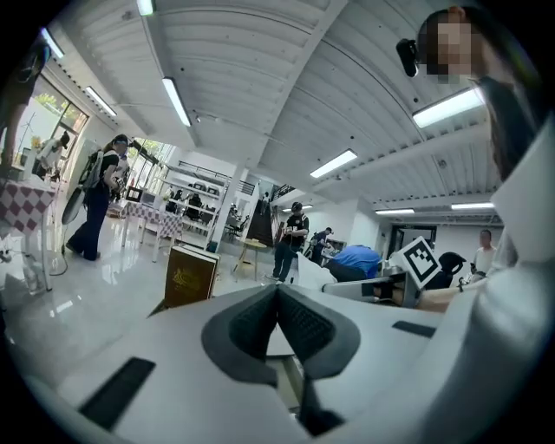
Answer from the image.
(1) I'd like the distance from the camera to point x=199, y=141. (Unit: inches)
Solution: About 124.3in.
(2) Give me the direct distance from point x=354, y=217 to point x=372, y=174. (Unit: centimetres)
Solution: I'd say 159.1cm.
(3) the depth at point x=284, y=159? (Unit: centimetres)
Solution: 323.6cm from the camera.
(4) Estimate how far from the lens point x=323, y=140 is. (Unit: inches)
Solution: I'd estimate 85.5in.
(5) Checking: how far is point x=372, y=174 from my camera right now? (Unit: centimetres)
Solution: Depth: 256.9cm.
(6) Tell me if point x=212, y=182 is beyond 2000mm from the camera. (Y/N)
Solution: Y
